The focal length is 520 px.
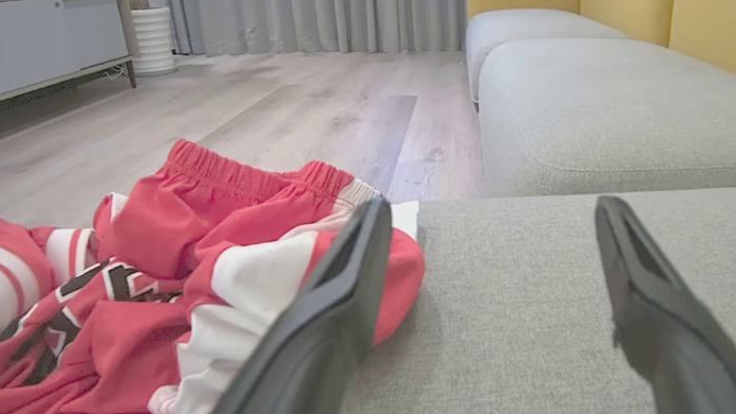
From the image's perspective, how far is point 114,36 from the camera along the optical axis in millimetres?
2754

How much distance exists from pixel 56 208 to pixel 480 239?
4.776 ft

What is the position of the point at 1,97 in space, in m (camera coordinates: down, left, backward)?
(-0.402, 1.295, -2.136)

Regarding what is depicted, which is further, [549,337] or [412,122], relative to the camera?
[412,122]

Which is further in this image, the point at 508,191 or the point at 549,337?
the point at 508,191

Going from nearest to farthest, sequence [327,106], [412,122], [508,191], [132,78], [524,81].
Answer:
[508,191] < [524,81] < [412,122] < [327,106] < [132,78]

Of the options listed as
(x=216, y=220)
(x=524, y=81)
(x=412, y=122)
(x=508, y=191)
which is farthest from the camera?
(x=412, y=122)

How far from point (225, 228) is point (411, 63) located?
3.08 m

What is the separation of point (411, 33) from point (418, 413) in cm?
363.6

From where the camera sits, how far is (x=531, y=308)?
11.49 inches

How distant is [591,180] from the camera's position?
59.7 centimetres

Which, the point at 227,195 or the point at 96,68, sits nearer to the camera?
the point at 227,195

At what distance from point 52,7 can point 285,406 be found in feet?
8.97

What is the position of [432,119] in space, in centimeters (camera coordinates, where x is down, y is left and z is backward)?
(-35.0, -25.7, -205.9)

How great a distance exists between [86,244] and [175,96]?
258.2 centimetres

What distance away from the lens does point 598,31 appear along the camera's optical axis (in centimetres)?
172.5

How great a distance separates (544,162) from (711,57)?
36.29 inches

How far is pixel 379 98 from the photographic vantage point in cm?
240.8

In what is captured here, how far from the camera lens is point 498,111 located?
0.98 m

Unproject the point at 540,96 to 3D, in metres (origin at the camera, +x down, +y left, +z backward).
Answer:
(-0.196, -0.300, -0.869)

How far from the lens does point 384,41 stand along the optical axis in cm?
368.5

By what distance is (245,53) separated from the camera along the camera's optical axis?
12.703 feet

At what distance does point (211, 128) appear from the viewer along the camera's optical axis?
2.11 meters
